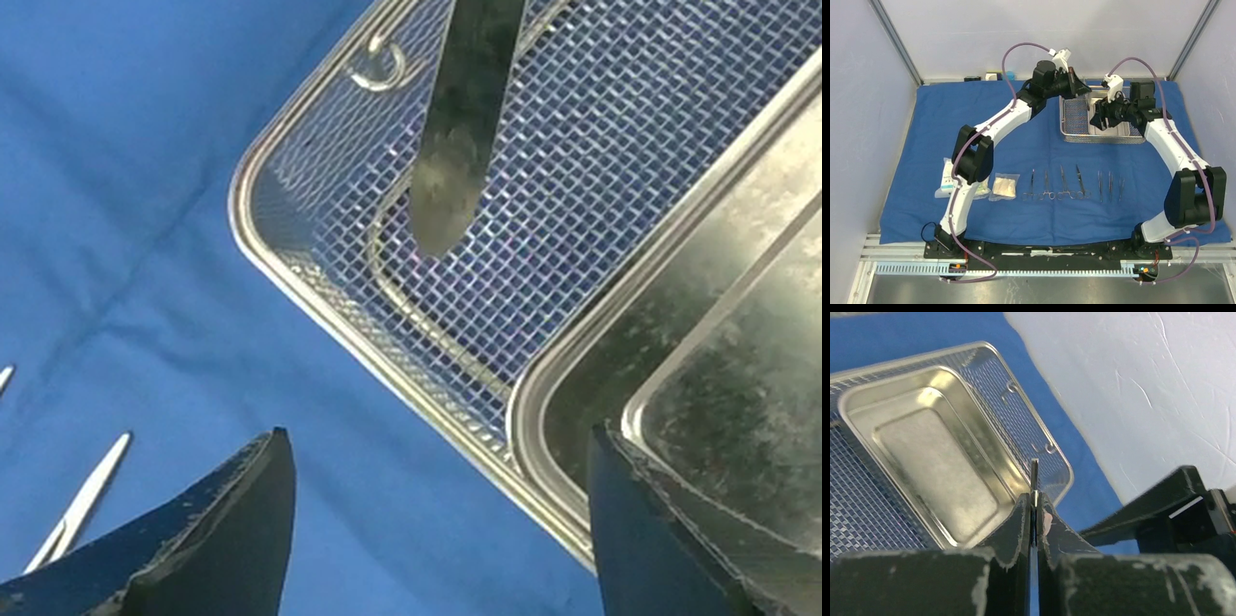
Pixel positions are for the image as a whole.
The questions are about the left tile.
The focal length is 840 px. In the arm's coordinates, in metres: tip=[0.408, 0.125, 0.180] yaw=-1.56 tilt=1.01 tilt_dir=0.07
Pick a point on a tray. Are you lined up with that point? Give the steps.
Tray: at (637, 141)
Where the gripper would land, going straight down: (478, 453)
Error right in the image: about 0.056 m
Error up in the image: about 0.116 m
Image right, in the arm's axes = (cos(yaw), sin(yaw)) = (cos(-1.56), sin(-1.56)) = (0.011, -1.000)
Image up, in the arm's axes = (-sin(yaw), cos(yaw)) = (1.000, 0.011)
Move = error right * image right + error up * image up = 0.056 * (0.011, -1.000) + 0.116 * (1.000, 0.011) = (0.117, -0.055) m
New position = tip + move = (0.408, 0.125) + (0.117, -0.055) = (0.525, 0.070) m
Length of the move = sqrt(0.117^2 + (-0.055)^2) = 0.129 m
Lined up (within 0.02 m)? 0.129 >= 0.02, so no
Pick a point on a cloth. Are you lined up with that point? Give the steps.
Cloth: at (19, 122)
Where the gripper would land, going straight down: (478, 453)
Error right in the image: about -0.197 m
Error up in the image: about 0.140 m
Image right, in the arm's axes = (cos(yaw), sin(yaw)) = (cos(-1.56), sin(-1.56)) = (0.011, -1.000)
Image up, in the arm's axes = (-sin(yaw), cos(yaw)) = (1.000, 0.011)
Move = error right * image right + error up * image up = -0.197 * (0.011, -1.000) + 0.140 * (1.000, 0.011) = (0.138, 0.199) m
New position = tip + move = (0.408, 0.125) + (0.138, 0.199) = (0.546, 0.324) m
Length of the move = sqrt(0.138^2 + 0.199^2) = 0.242 m
Lined up (within 0.02 m)? 0.242 >= 0.02, so no
